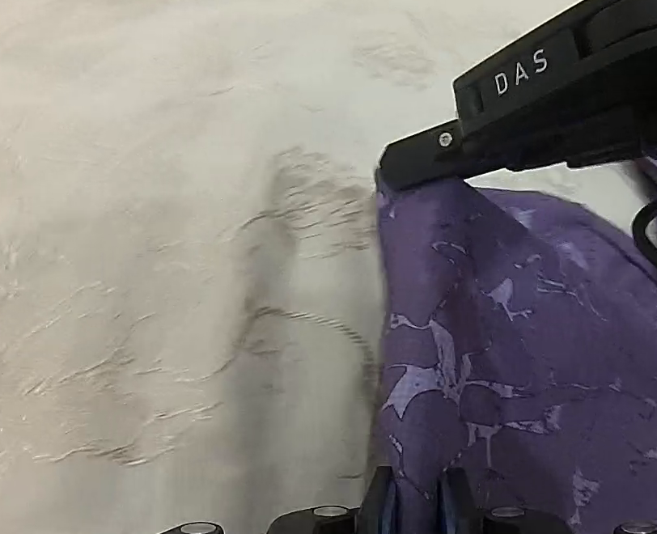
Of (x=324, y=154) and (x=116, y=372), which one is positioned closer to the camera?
(x=116, y=372)

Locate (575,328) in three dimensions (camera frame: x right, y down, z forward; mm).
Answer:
(85, 20, 194)

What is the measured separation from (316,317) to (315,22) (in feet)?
0.536

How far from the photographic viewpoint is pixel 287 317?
7.37 inches

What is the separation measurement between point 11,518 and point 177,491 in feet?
0.147

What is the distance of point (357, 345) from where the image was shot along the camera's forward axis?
0.633ft

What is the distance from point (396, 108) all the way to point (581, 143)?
0.488ft

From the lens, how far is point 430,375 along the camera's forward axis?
15.4 cm

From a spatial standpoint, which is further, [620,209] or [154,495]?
[620,209]

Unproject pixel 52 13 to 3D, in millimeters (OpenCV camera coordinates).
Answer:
(-109, -100, 201)

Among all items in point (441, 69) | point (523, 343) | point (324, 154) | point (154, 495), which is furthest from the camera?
point (441, 69)

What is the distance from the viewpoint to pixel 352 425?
176 mm

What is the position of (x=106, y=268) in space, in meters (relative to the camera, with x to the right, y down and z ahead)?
(-0.064, -0.001, 0.166)

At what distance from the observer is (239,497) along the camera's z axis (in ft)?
0.491

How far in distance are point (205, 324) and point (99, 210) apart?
48mm

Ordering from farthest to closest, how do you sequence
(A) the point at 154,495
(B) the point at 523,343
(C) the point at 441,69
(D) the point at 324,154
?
(C) the point at 441,69 → (D) the point at 324,154 → (B) the point at 523,343 → (A) the point at 154,495

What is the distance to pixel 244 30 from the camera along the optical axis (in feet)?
0.831

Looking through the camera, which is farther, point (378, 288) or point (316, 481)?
point (378, 288)

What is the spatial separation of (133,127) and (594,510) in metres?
0.200

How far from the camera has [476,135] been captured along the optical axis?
0.137 m

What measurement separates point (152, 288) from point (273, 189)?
0.061 m

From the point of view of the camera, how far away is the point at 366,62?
27.9 cm

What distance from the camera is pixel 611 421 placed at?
0.184m
